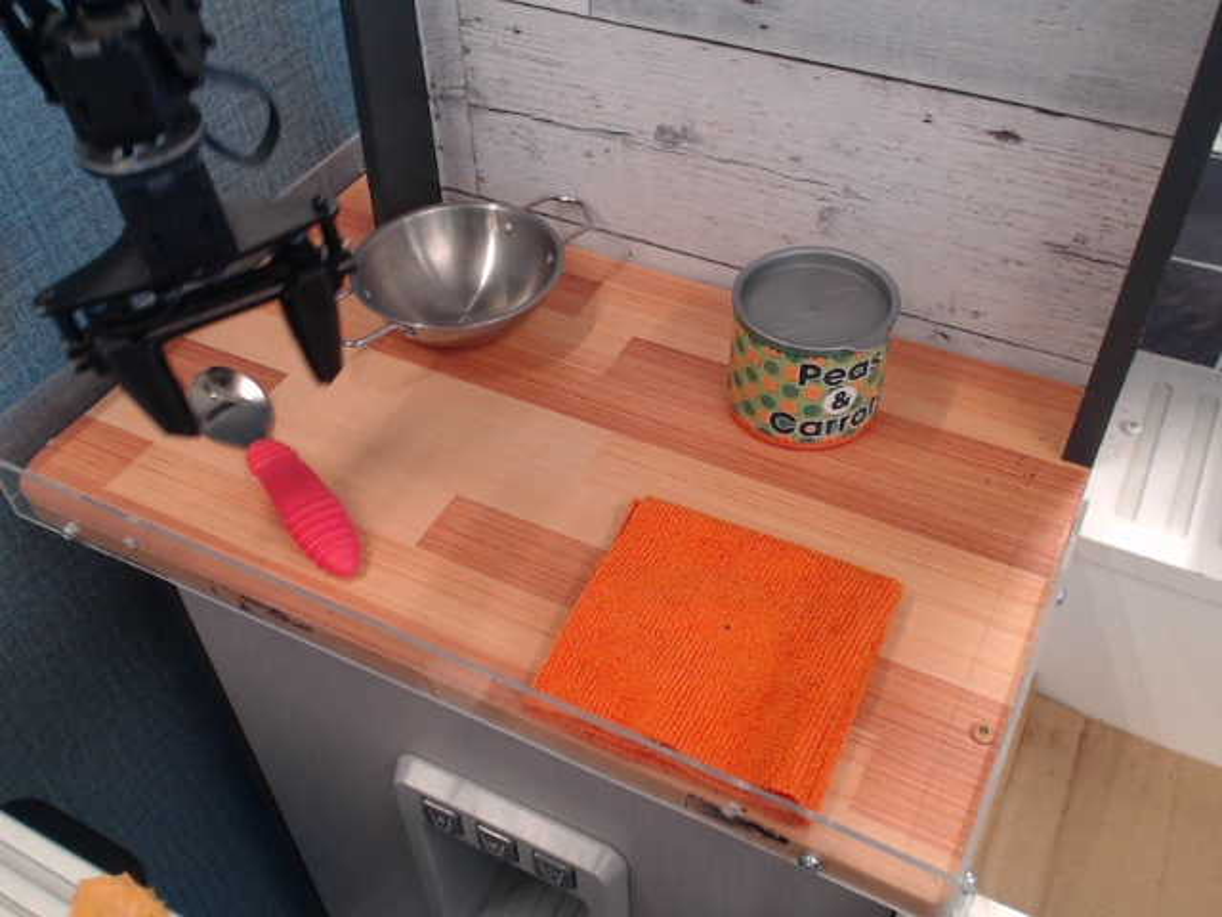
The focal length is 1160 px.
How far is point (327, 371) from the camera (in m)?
0.43
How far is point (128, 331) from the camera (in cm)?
39.3
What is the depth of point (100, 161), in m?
0.35
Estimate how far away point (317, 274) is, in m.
0.40
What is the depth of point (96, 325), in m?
0.39
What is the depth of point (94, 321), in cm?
38.6
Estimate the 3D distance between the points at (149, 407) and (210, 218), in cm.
7.4
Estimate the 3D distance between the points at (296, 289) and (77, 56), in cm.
10.2
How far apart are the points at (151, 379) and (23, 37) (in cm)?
11.5
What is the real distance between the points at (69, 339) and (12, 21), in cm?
10.5
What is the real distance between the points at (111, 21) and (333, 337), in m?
0.13
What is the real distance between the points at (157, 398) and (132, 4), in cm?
13.0
